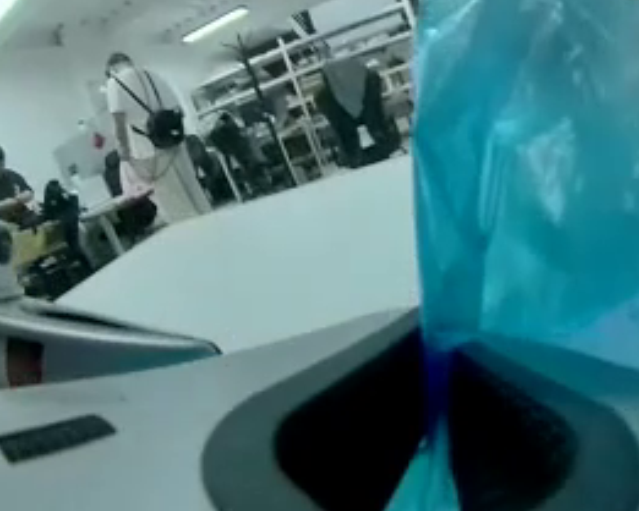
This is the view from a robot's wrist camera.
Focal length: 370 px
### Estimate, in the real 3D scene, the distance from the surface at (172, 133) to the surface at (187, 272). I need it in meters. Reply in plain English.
distance from the surface at (172, 133) to the surface at (187, 272) is roughly 2.158 m

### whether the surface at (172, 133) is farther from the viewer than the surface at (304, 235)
yes

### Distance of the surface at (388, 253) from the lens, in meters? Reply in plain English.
From where the picture was taken, the surface at (388, 253) is about 0.416 m away.

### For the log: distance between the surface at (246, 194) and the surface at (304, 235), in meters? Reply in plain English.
The surface at (246, 194) and the surface at (304, 235) sit about 4.330 m from each other.

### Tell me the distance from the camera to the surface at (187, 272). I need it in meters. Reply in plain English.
The image puts the surface at (187, 272) at a depth of 0.656 m.

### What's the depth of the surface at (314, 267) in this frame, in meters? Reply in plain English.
From the viewpoint of this photo, the surface at (314, 267) is 0.473 m away.

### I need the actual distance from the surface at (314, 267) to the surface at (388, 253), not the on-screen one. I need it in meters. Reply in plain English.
Straight-line distance, the surface at (314, 267) to the surface at (388, 253): 0.101 m.

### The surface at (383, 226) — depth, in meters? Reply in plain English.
In camera coordinates, the surface at (383, 226) has a depth of 0.492 m.

